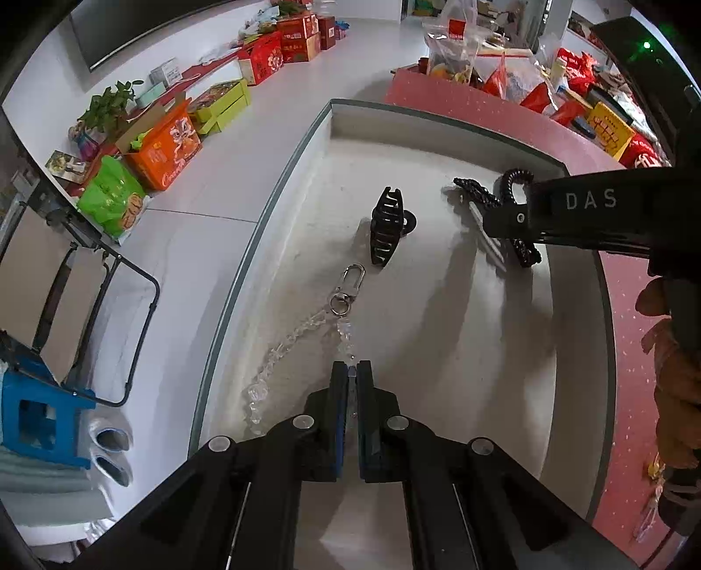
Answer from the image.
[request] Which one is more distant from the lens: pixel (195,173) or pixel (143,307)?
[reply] Pixel (195,173)
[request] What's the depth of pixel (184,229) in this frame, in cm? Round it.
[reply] About 85 centimetres
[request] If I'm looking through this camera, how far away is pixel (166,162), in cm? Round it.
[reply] About 88 centimetres
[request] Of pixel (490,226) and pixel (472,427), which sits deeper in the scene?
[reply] Pixel (490,226)
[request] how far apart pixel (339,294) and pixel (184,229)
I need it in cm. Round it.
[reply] About 98 centimetres
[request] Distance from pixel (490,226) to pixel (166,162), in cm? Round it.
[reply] About 131 centimetres
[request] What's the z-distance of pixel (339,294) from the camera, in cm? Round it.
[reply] About 14 centimetres
